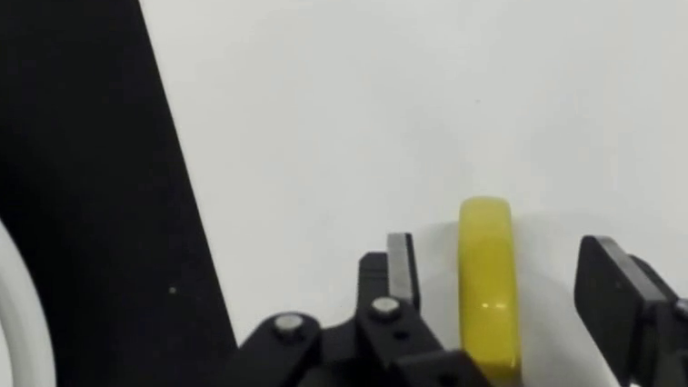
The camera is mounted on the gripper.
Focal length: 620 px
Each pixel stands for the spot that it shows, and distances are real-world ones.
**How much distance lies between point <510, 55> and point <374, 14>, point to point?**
5.0 centimeters

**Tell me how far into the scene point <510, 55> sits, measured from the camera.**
21.5 centimeters

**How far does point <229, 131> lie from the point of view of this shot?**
24.5 centimeters

